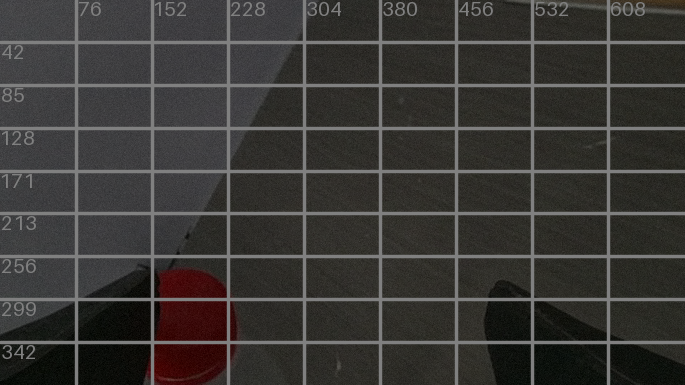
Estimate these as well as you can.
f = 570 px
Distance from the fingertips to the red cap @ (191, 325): 3.6 centimetres.
